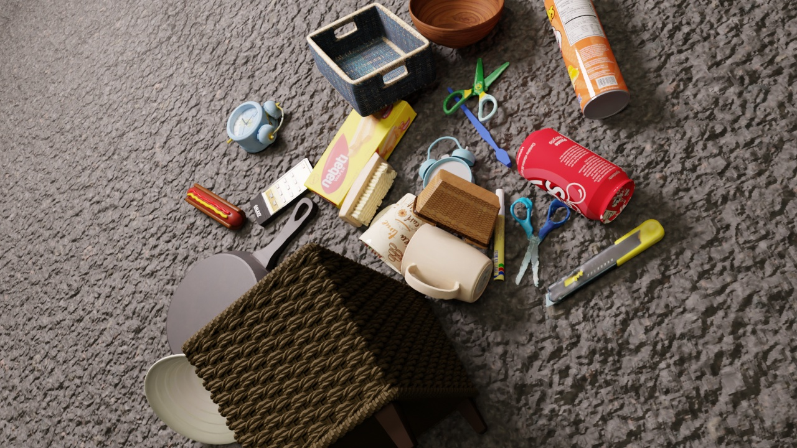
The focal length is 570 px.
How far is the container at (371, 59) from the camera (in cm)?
93.3
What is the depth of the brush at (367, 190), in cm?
89.1
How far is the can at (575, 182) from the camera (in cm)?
74.2
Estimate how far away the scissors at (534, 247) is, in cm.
76.1
